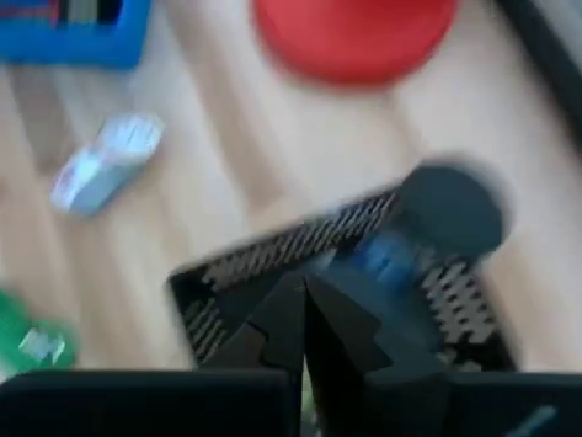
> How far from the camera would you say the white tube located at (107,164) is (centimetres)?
24.8 centimeters
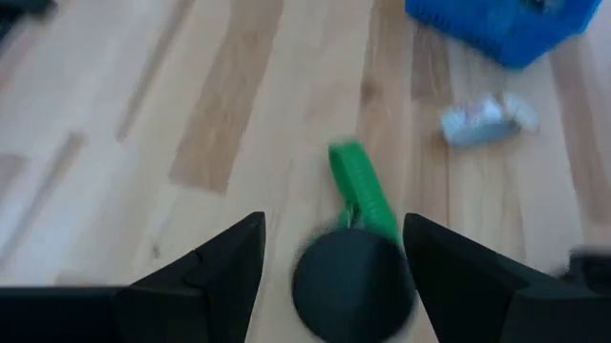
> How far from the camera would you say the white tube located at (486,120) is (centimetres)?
22.0 centimeters
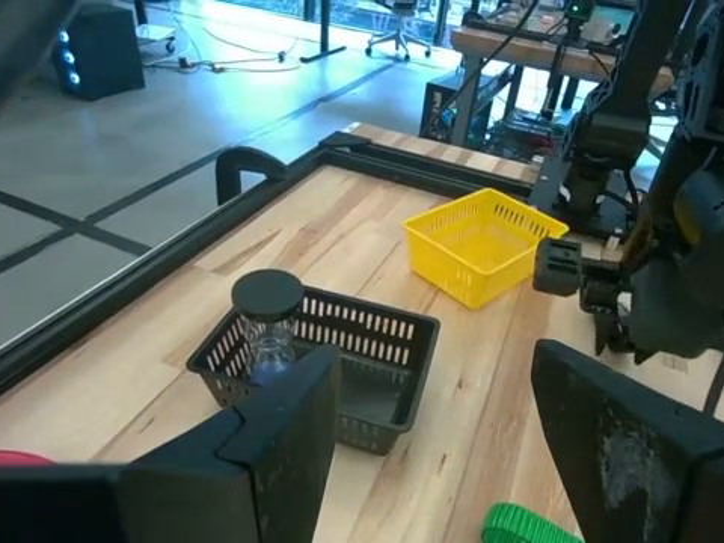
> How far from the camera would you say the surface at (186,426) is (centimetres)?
35.6 centimeters
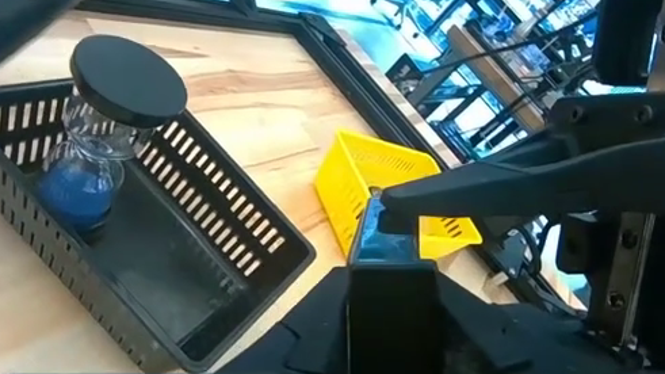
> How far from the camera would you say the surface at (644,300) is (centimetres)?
13.0 centimeters
